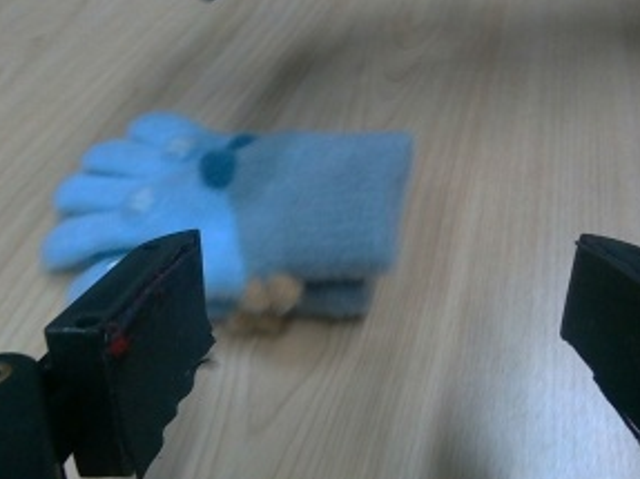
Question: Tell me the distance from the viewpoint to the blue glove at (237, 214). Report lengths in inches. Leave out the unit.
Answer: 6.2

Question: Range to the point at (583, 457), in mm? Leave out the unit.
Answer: 124

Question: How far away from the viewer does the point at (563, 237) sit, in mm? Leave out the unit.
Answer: 170

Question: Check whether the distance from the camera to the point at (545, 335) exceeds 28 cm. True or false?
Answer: False

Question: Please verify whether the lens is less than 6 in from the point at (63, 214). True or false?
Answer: False

